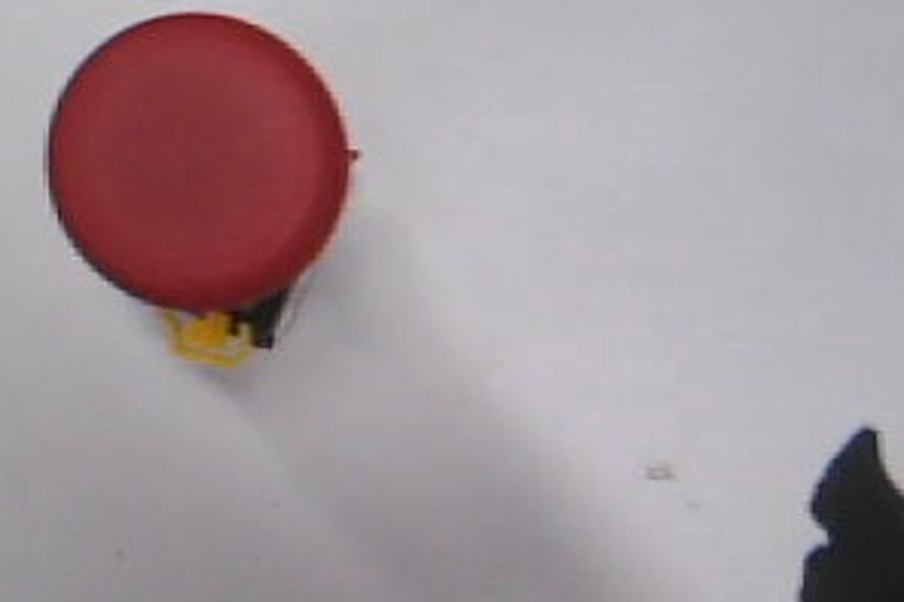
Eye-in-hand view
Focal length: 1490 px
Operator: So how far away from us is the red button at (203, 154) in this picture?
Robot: Around 18.7 cm.
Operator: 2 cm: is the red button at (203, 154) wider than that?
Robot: yes
